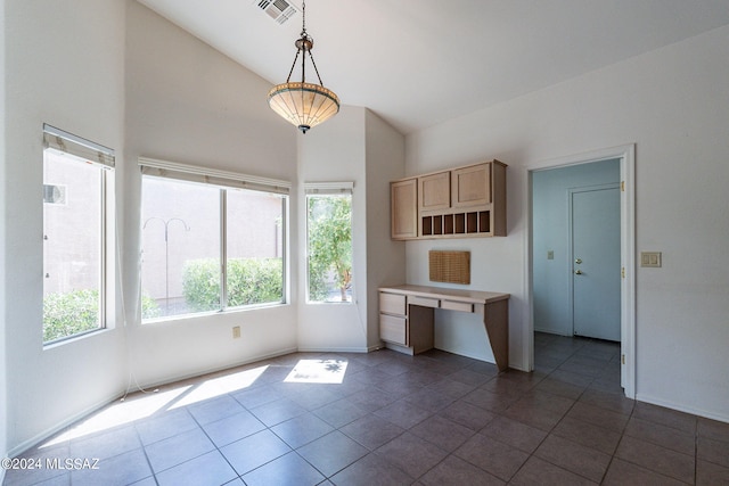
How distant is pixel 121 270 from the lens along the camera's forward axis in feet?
9.27

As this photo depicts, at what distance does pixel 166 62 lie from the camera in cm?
312

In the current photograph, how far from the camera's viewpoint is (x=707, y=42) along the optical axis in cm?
241

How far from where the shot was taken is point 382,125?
4.22 metres

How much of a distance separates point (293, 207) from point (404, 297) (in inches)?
70.0

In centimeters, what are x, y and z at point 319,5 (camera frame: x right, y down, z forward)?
(-37, -195, 262)

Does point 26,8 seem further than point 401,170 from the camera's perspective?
No

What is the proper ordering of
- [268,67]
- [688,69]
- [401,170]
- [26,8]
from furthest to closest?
1. [401,170]
2. [268,67]
3. [688,69]
4. [26,8]

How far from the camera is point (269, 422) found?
241 centimetres

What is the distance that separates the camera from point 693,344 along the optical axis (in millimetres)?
2480

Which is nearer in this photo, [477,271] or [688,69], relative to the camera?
[688,69]

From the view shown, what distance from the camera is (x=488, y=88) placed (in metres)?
3.34

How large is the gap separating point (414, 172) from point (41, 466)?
4.31 metres

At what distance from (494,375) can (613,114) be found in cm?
269

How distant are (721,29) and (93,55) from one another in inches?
190

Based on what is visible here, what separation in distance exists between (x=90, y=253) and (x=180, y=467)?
1.89 metres

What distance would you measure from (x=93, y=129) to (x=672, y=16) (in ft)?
14.7

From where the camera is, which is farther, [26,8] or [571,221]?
[571,221]

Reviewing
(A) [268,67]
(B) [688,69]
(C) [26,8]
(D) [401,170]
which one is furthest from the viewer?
(D) [401,170]

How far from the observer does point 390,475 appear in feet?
6.03

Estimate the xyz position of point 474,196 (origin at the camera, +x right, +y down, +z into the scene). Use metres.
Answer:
(1.19, -0.50, 3.45)

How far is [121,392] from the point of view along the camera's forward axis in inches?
111

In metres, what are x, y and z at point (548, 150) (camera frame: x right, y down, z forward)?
(1.86, -0.93, 3.23)
